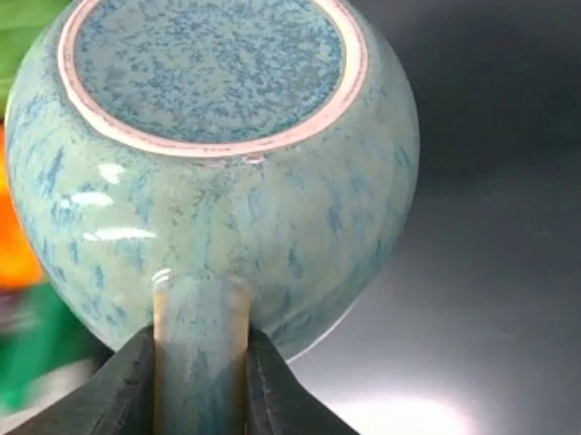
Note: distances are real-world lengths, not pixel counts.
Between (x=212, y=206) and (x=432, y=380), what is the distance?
19.0cm

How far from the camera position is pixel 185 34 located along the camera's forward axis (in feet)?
0.471

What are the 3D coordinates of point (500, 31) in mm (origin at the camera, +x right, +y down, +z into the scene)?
(81, -72, 263)

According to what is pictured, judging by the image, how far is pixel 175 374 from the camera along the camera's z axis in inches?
4.53

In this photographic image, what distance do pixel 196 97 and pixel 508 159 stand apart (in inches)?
6.61

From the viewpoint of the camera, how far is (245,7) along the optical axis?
0.150 meters

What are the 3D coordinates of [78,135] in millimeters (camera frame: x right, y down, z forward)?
(-43, -17, 128)

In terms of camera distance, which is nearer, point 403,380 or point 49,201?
point 49,201

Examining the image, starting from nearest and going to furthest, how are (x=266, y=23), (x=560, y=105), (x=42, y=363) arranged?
(x=266, y=23) → (x=560, y=105) → (x=42, y=363)

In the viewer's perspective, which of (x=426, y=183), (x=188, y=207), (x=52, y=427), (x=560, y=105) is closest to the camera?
(x=52, y=427)

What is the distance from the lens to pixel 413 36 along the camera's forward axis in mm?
276

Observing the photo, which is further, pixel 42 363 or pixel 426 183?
pixel 42 363

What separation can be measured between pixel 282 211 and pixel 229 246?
0.041ft

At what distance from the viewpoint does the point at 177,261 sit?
124mm

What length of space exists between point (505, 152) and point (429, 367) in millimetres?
96

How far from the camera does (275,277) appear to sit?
0.126 m

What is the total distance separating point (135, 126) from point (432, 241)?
17.8 centimetres

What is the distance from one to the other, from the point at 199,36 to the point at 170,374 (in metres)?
0.075

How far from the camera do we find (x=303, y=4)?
15.2 cm

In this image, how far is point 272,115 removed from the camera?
0.430ft

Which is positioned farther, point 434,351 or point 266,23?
point 434,351

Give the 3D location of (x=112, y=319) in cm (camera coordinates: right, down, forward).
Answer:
(-3.9, 2.2, 13.4)

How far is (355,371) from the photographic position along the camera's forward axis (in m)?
0.295
